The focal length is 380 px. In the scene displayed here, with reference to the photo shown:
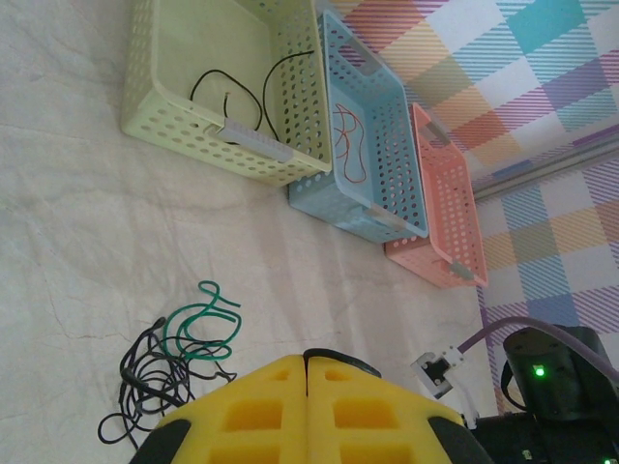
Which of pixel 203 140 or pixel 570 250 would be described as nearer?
pixel 203 140

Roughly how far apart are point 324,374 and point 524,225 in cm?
96.1

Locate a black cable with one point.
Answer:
(253, 96)

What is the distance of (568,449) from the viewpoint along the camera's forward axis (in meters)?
0.303

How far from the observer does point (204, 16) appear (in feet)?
1.499

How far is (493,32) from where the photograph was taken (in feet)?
1.950

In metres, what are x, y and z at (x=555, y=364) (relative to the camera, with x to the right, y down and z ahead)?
(0.199, 0.104, 0.298)

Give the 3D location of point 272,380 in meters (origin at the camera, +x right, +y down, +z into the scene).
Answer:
(-0.007, 0.030, 0.078)

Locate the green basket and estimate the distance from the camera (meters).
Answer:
(193,135), 0.342 meters

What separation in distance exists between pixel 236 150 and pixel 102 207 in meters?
0.131

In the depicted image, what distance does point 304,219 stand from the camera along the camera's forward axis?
19.03 inches

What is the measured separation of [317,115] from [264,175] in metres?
0.097

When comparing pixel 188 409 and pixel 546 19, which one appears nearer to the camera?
pixel 188 409

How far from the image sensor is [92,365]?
0.267 meters

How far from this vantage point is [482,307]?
894 millimetres

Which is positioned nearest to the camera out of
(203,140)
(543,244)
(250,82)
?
(203,140)

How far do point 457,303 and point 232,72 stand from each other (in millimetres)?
589

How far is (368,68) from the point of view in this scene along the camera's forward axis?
61.1cm

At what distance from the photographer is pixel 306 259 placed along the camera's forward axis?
46.2cm
